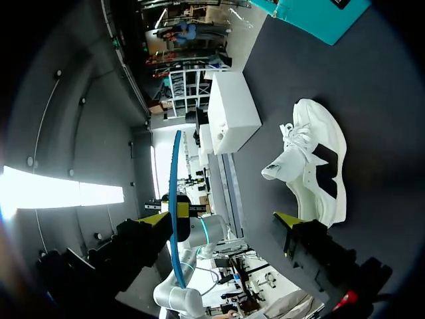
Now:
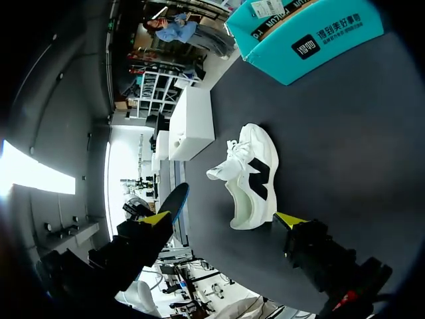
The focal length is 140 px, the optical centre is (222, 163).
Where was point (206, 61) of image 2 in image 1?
[229, 47]
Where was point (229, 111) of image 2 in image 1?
[271, 90]
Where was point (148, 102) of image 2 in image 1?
[182, 100]
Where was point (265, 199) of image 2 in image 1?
[335, 196]
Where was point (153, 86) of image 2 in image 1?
[182, 84]
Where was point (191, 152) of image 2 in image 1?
[238, 142]
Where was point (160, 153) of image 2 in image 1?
[205, 147]
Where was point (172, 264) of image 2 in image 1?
[227, 256]
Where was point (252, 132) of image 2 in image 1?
[308, 110]
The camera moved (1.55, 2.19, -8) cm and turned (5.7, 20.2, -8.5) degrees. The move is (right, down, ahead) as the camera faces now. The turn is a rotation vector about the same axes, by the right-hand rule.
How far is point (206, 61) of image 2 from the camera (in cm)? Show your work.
Same point in image 1: (229, 47)
Lens distortion: too large to triangulate
Estimated depth ≈ 271.7 cm
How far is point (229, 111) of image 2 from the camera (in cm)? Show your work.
Same point in image 1: (271, 90)
Lens distortion: too large to triangulate
Estimated depth ≈ 54.4 cm
